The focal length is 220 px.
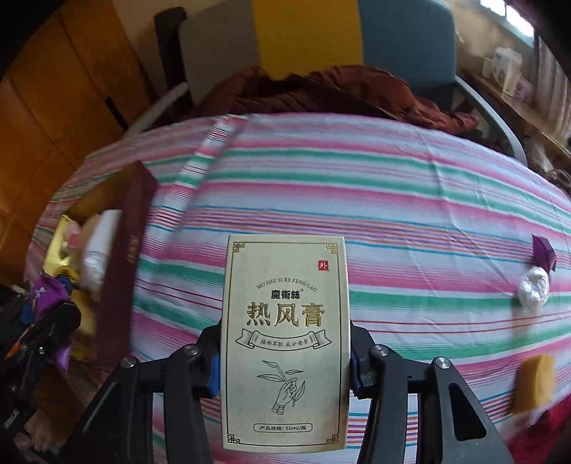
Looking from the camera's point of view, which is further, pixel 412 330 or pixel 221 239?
pixel 221 239

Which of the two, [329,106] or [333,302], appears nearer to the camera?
[333,302]

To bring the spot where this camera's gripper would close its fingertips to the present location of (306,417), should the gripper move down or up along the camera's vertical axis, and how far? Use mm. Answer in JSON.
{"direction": "down", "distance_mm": 29}

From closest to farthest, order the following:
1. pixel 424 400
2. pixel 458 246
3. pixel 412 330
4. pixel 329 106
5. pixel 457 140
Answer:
pixel 424 400 < pixel 412 330 < pixel 458 246 < pixel 457 140 < pixel 329 106

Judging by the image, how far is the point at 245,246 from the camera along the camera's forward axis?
0.091 m

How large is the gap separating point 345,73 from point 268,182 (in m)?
0.349

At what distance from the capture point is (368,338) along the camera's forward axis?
8.4 centimetres

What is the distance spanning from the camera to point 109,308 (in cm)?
16.1

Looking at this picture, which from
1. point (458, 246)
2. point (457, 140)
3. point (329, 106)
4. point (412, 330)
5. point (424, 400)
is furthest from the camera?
point (329, 106)

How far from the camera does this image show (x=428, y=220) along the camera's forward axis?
201mm

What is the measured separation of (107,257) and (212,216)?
0.432 feet

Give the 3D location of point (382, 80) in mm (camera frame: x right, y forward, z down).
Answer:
(205, 322, -355)

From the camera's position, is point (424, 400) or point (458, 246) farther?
point (458, 246)

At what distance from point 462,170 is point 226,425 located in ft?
1.227

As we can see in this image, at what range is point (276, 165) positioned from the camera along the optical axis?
0.269 m

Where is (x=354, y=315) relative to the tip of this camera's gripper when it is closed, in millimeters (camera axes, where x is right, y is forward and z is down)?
(57, 42, 18)

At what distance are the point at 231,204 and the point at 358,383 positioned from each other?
0.745 ft

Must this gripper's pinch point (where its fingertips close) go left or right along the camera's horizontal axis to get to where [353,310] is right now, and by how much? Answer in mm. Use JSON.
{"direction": "right", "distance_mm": 57}

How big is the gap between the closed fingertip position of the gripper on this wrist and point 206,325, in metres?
0.096

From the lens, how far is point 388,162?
0.246 metres

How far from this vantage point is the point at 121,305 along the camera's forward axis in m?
0.180

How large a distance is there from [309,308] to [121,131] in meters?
1.415

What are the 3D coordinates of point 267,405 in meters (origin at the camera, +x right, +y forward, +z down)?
(-0.007, 0.069, 0.060)

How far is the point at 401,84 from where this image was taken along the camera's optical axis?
31.5 centimetres

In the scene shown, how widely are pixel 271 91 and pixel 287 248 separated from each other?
49.2 cm

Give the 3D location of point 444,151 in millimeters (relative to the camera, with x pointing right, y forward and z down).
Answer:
(247, 246, -152)

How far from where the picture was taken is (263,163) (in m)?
0.275
